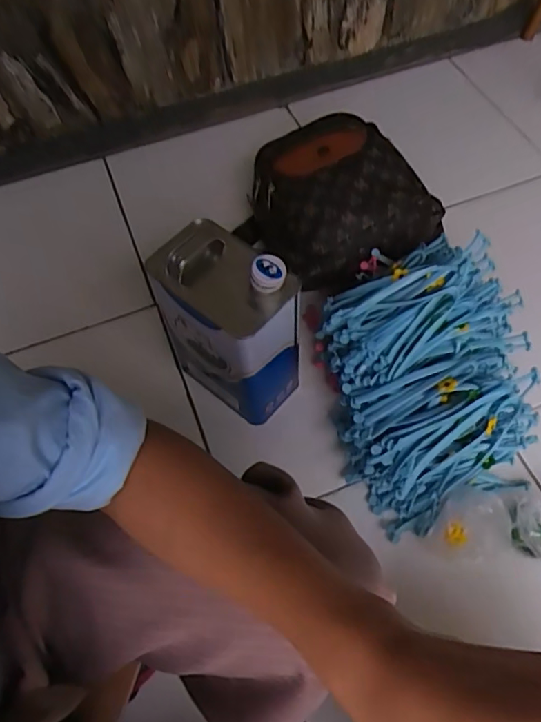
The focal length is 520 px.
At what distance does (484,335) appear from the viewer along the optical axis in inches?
26.62

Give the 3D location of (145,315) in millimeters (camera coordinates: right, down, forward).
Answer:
(-200, -73, 839)

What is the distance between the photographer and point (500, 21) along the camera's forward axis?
109.3 centimetres

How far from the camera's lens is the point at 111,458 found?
0.968 ft

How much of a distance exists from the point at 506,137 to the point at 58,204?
87.9cm

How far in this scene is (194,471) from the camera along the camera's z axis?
0.306 meters

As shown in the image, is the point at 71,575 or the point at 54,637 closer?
the point at 71,575

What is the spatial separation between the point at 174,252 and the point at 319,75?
659 mm

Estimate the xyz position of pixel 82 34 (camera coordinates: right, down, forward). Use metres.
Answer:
(-0.304, -0.527, 0.843)

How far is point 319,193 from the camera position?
2.538 feet

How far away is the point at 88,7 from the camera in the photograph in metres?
0.818

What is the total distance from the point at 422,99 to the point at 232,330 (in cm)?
83.3

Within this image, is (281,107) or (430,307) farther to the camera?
(281,107)

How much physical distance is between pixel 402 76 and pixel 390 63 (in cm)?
4.2

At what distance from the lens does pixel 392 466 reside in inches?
25.11

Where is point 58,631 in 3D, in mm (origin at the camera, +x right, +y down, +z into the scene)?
(-160, 205, 395)

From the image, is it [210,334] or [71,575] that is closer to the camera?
[71,575]

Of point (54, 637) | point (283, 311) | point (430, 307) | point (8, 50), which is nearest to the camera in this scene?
point (54, 637)

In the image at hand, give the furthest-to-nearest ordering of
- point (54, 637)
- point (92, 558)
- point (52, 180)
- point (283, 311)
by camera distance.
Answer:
point (52, 180) → point (283, 311) → point (54, 637) → point (92, 558)

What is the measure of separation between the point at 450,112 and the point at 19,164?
2.769ft

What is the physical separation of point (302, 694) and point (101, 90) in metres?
0.957

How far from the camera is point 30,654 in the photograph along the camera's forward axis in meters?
0.385

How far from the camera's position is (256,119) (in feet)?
3.399
